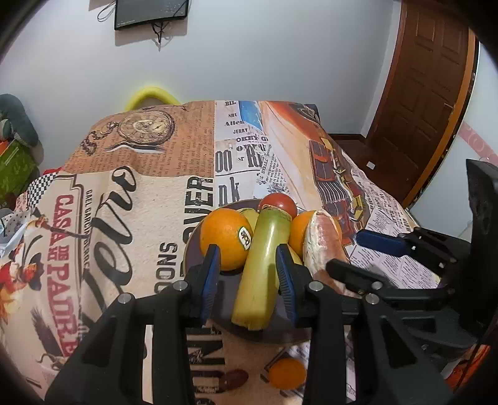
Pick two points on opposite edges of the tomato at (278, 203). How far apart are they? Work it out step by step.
Actual size ≈ 4.4 cm
Endpoints: (261, 200), (296, 207)
Size in pixels = √((296 − 261)² + (207 − 200)²) = 36 px
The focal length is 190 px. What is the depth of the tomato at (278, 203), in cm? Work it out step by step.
Distance = focal length × actual size / size in pixels = 190 × 4.4 / 36 = 23.2 cm
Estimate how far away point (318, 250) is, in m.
0.164
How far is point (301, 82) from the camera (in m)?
1.192
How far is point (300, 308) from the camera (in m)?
0.067
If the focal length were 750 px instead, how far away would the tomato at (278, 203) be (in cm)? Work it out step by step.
Distance = focal length × actual size / size in pixels = 750 × 4.4 / 36 = 91.7 cm
